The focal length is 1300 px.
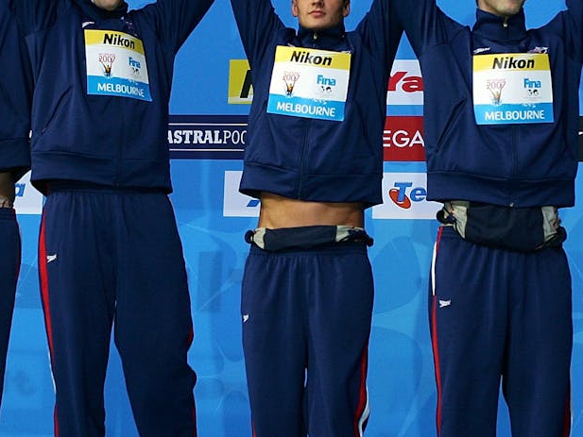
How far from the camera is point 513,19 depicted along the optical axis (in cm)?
384

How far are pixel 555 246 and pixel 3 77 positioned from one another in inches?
68.8

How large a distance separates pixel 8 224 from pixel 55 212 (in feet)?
0.64

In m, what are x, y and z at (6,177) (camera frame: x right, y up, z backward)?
(-0.87, 0.13, -4.02)

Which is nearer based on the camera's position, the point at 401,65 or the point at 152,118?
the point at 152,118

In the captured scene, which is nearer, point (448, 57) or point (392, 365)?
point (448, 57)

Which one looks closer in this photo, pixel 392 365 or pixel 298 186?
pixel 298 186

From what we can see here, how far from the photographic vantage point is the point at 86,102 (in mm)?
3868

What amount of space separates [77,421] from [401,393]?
5.25 ft

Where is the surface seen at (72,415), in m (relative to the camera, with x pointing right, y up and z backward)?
(-0.62, -0.56, -3.74)

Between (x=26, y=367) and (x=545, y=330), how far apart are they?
96.3 inches

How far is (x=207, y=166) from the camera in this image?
5182mm

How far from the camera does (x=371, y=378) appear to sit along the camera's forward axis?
16.4 ft

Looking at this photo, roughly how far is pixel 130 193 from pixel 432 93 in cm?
94

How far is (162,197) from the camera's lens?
3939 mm

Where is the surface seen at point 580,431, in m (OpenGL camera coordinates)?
(1.08, -0.80, -4.85)

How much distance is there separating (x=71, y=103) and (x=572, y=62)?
1480 millimetres

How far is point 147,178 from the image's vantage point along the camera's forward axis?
12.7 feet

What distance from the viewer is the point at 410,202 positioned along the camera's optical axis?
5.03 meters

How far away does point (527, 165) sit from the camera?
3626mm

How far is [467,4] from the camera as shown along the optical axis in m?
5.02
